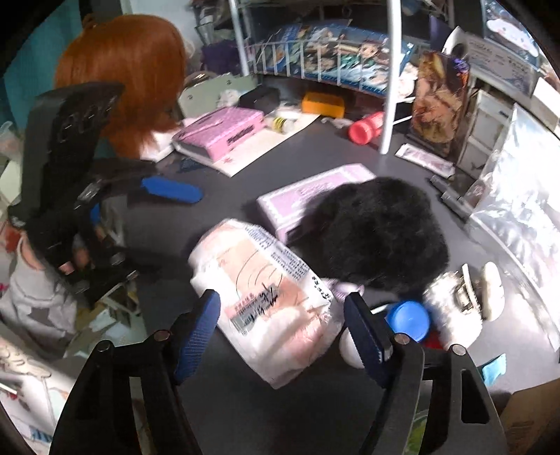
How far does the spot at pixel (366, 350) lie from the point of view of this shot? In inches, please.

Looks like 3.0 in.

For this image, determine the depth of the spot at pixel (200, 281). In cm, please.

Looks like 13.4 cm.

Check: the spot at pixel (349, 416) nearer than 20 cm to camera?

yep

